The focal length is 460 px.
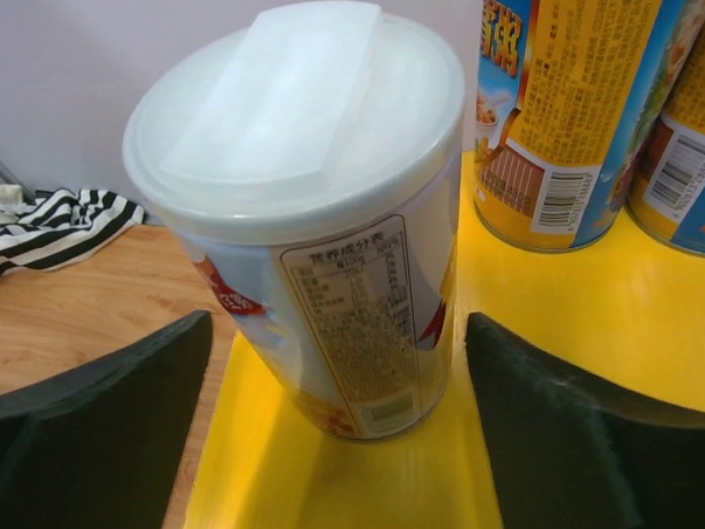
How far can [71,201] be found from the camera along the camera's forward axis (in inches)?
31.33

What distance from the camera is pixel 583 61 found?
0.13 m

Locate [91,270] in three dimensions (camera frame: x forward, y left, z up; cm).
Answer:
(72.1, 41.4, -1.0)

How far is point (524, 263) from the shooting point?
0.20m

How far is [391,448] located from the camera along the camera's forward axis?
6.25 inches

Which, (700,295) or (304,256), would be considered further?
(700,295)

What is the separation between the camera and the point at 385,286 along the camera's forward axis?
9.1 centimetres

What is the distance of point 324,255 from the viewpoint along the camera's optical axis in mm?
78

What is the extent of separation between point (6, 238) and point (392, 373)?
805 mm

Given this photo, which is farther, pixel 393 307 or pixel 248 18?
pixel 248 18

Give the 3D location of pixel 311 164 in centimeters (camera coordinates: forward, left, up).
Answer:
(7.5, 0.7, 1.6)

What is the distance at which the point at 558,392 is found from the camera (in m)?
0.08

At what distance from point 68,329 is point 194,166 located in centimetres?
70.4

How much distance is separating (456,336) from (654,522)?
121 millimetres

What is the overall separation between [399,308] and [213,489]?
110 mm

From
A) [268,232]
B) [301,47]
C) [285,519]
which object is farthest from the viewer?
[285,519]

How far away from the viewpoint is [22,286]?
28.51 inches

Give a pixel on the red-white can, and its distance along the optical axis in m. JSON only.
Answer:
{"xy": [326, 219], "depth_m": 0.072}
